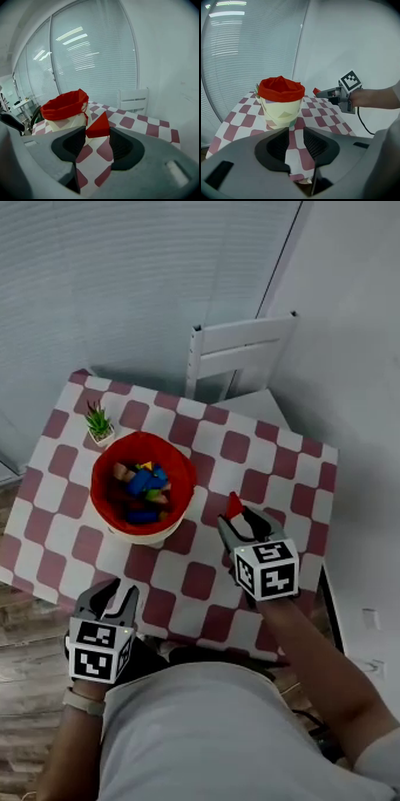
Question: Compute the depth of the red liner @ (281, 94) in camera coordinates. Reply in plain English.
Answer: The depth of the red liner @ (281, 94) is 15.6 cm.

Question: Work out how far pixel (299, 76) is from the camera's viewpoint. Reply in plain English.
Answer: The depth of pixel (299, 76) is 92.7 cm.

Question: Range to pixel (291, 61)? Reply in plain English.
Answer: From the look of it, pixel (291, 61) is 71.9 cm from the camera.

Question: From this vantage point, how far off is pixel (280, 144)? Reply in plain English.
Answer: In this image, the depth of pixel (280, 144) is roughly 6.8 cm.

